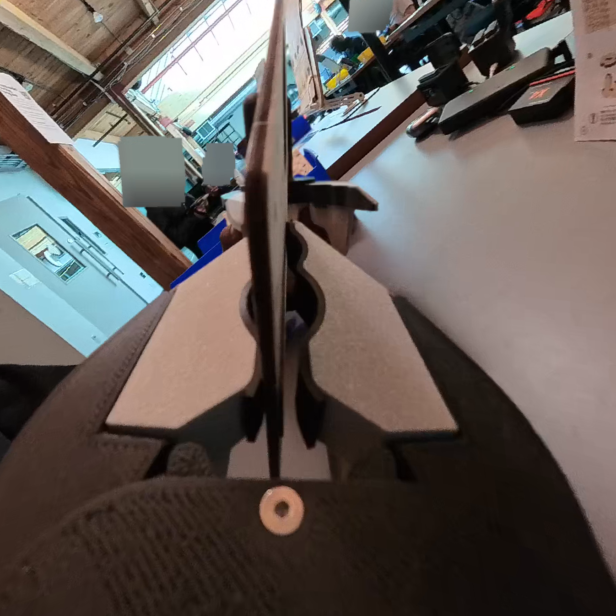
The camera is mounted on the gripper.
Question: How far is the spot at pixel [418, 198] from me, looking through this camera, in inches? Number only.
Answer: 16.5

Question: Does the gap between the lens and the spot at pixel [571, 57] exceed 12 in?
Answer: yes

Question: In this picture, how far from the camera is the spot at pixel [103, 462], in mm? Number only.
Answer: 61

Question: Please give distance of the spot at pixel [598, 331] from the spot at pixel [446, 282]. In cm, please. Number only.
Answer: 10.7

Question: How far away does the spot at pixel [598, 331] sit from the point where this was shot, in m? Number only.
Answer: 0.187

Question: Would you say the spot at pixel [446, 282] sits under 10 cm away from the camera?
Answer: no

